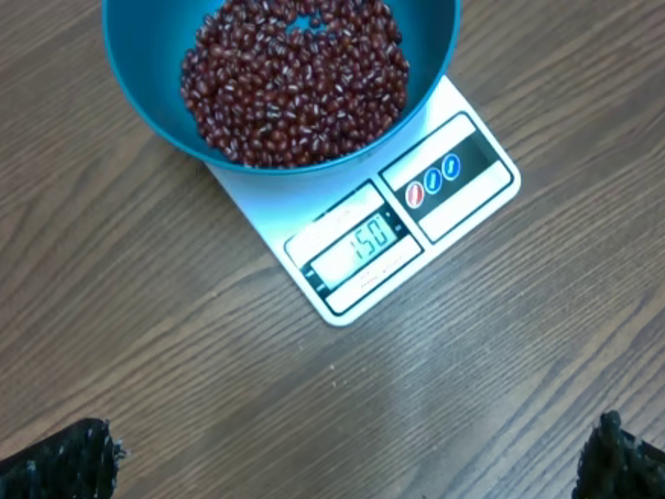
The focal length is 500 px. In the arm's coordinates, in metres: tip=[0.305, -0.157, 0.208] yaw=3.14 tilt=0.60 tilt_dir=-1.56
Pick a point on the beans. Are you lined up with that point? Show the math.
Beans: pixel (293, 76)
Going straight down, the gripper lands at: (355, 379)
Gap right in the picture ≈ -0.035 m
Gap up in the picture ≈ 0.166 m
Picture right, in the arm's axes = (cos(yaw), sin(yaw)) = (cos(3.14), sin(3.14)) = (-1.000, 0.002)
Picture up, in the arm's axes = (-sin(yaw), cos(yaw)) = (-0.002, -1.000)
Move = gap right · picture right + gap up · picture up = -0.035 · (-1.000, 0.002) + 0.166 · (-0.002, -1.000) = (0.035, -0.166) m
Goal = tip + move = (0.305, -0.157) + (0.035, -0.166) = (0.340, -0.323) m
Length of the move = √(0.035² + (-0.166)²) = 0.170 m
Lined up (within 0.02 m)? 0.170 ≥ 0.02, so no
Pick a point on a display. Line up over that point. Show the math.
Display: pixel (362, 241)
Going straight down, the gripper lands at: (355, 379)
Gap right in the picture ≈ 0.003 m
Gap up in the picture ≈ 0.083 m
Picture right, in the arm's axes = (cos(yaw), sin(yaw)) = (cos(3.14), sin(3.14)) = (-1.000, 0.002)
Picture up, in the arm's axes = (-sin(yaw), cos(yaw)) = (-0.002, -1.000)
Move = gap right · picture right + gap up · picture up = 0.003 · (-1.000, 0.002) + 0.083 · (-0.002, -1.000) = (-0.003, -0.083) m
Goal = tip + move = (0.305, -0.157) + (-0.003, -0.083) = (0.302, -0.240) m
Length of the move = √((-0.003)² + (-0.083)²) = 0.083 m
Lined up before the move (within 0.02 m)? 0.083 ≥ 0.02, so no
